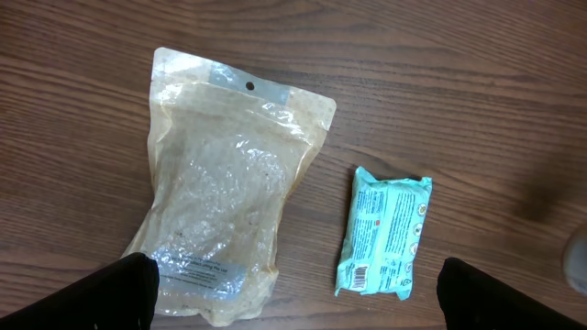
Query: I'd like the distance from the camera to the tan pouch. In centimetres, please. Just the number.
Result: 25.1
Query: Hand frame: the small barcode at (359,280)'s up/down offset from the tool axis? In centimetres, please. Just the number. Count up as positive.
Result: -15.5
Query: how much do we shift the wrist sideways to center the fingers on the tan pouch
In centimetres, please. Just the number. Positive means right.
Result: -4.4
Query: how much do we shift the wrist sideways to center the fingers on the teal packet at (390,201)
In centimetres, please. Just the number. Count right as positive.
Result: 8.9
Query: How much further along its pointing direction must the tool tip go to reach the level of the small barcode at (359,280)? In centimetres, please. Just the number.
Result: 13.9
Query: Report the distance the teal packet lies ahead of the fingertips along the gripper's heading. In centimetres, please. Just the number.
Result: 16.2
Query: How far should the hand move laterally to line up with the small barcode at (359,280)? In centimetres, please. Just the number. Use signs: + is right.
Result: 6.4
